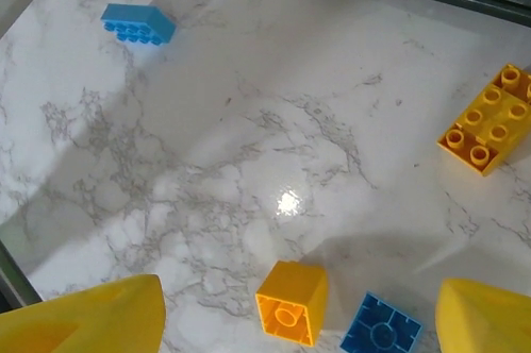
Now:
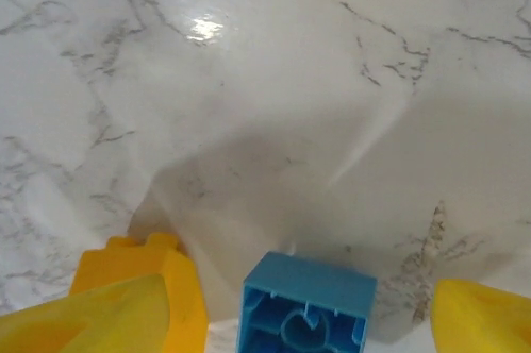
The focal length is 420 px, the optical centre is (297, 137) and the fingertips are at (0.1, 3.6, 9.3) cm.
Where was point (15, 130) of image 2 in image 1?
[259, 194]
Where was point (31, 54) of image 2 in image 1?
[286, 164]
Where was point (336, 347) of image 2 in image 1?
[398, 345]
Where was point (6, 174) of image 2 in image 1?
[242, 214]
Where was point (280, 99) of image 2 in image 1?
[404, 224]
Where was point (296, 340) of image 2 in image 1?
[376, 341]
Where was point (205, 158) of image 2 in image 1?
[356, 239]
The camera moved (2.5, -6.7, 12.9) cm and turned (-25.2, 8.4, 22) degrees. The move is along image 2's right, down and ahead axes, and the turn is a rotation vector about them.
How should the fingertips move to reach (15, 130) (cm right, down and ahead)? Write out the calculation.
Match in image 1: (259, 194)
Lens distortion: small
Without the rotation = (259, 194) rotated by (25.2, -8.4, -22) degrees = (183, 32)
Parallax in x = 183 - 15 = 168 px
Pixels from centre = 183 - 297 = -114 px
Depth = (focal length * move right - pixels from centre * move ahead) / parallax = (420 * 2.5 - (-114) * 12.9) / 168 = (1050 - (-1470.6)) / 168 = 2520.6 / 168 = 15.0 cm
Right of the camera = (x - centre x) * depth / focal length = (15 - 297) * 15.0 / 420 = -10.1 cm
Down from the camera = (y - centre y) * depth / focal length = (130 - 137) * 15.0 / 420 = -0.2 cm
Offset = (right, down, depth) - fingertips = (-10.1, -0.2, 15.0) - (0.1, 3.6, 9.3) = (-10.2, -3.8, 5.7) cm
Between the fingers? no
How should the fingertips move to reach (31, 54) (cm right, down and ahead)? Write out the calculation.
Match in image 1: (286, 164)
Lens distortion: small
Without the rotation = (286, 164) rotated by (25.2, -8.4, -22) degrees = (196, -10)
Parallax in x = 196 - 31 = 165 px
Pixels from centre = 196 - 297 = -101 px
Depth = (focal length * move right - pixels from centre * move ahead) / parallax = (420 * 2.5 - (-101) * 12.9) / 165 = (1050 - (-1302.9)) / 165 = 2352.9 / 165 = 14.3 cm
Right of the camera = (x - centre x) * depth / focal length = (31 - 297) * 14.3 / 420 = -9.1 cm
Down from the camera = (y - centre y) * depth / focal length = (54 - 137) * 14.3 / 420 = -2.8 cm
Offset = (right, down, depth) - fingertips = (-9.1, -2.8, 14.3) - (0.1, 3.6, 9.3) = (-9.2, -6.4, 5.0) cm
Between the fingers? no
